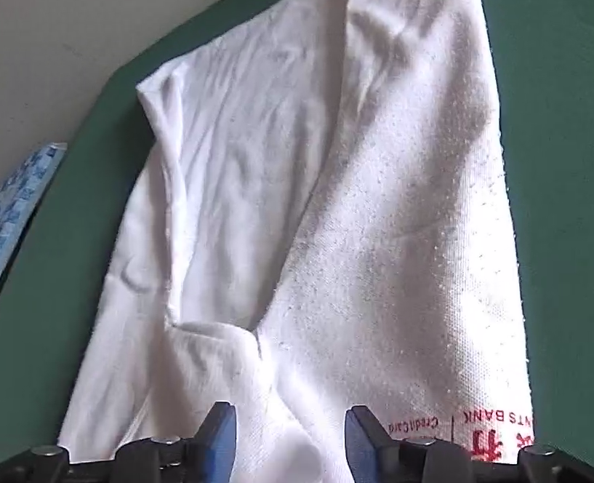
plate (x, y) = Plate not found.
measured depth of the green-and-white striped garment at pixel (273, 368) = No green-and-white striped garment in this image.
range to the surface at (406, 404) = 0.164m.
